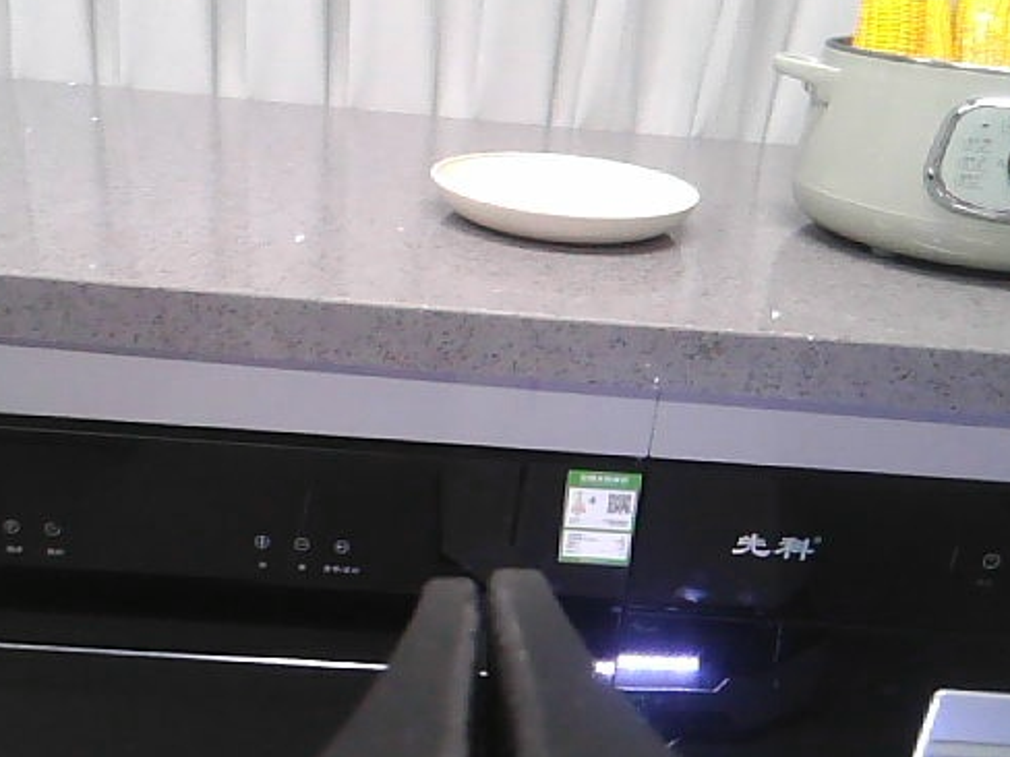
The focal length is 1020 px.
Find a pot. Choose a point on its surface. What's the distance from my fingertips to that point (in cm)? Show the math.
Where the fingertips would meet: at (480, 643), depth ≈ 12.0 cm
Pot: at (1002, 170), depth ≈ 64.6 cm
Forward = object depth - fingertip depth = 64.6 - 12.0 = 52.6 cm
Right of the fingertips ≈ 32.9 cm
Down from the fingertips ≈ -16.8 cm
Straight-line distance = √(forward² + right² + down²) = √(52.6² + 32.9² + (-16.8)²) = 64.3 cm
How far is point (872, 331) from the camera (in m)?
0.59
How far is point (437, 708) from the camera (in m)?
0.09
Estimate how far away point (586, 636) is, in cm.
66.8
